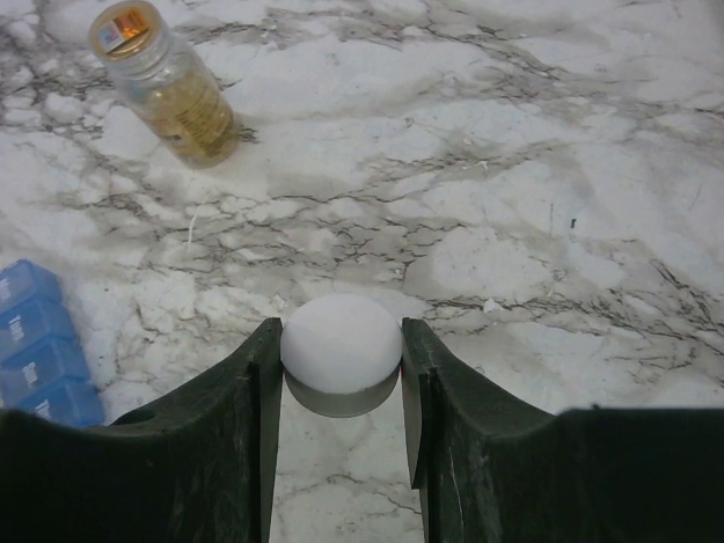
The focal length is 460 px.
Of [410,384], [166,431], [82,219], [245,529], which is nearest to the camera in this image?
[166,431]

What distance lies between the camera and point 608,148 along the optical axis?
27.6cm

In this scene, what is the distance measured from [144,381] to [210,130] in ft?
0.516

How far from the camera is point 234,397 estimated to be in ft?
0.278

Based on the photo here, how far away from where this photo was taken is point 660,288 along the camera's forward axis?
0.245 m

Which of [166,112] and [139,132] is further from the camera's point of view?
[139,132]

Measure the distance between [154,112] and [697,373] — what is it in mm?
324

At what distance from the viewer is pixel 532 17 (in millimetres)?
316

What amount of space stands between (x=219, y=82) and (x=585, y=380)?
311mm

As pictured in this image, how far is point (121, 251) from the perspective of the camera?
0.980ft

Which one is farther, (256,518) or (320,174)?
(320,174)

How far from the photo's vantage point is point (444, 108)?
301 mm

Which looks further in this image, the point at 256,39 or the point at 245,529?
the point at 256,39

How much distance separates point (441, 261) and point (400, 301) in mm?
34

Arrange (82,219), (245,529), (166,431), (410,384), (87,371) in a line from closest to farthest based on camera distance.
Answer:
(166,431), (245,529), (410,384), (87,371), (82,219)

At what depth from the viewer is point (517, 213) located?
270 millimetres

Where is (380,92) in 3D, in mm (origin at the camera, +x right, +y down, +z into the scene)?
(13, -123, 312)

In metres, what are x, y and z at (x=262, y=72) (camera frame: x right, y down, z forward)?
(-0.073, -0.145, 0.332)

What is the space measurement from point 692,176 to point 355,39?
23.8 centimetres

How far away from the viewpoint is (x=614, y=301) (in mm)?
246

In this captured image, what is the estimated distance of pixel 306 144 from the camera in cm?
30.6

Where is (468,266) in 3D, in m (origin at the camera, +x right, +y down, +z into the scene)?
(0.062, -0.003, 0.264)

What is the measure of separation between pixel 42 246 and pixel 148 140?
0.102 metres
